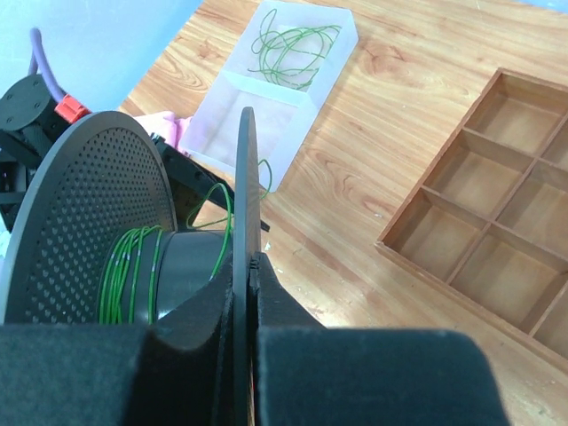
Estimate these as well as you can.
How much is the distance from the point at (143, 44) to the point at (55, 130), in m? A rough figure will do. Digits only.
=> 0.58
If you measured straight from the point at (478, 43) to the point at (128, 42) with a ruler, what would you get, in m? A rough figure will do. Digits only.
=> 0.64
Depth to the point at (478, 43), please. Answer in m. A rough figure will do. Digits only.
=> 0.53
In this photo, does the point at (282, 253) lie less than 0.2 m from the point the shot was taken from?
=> No.
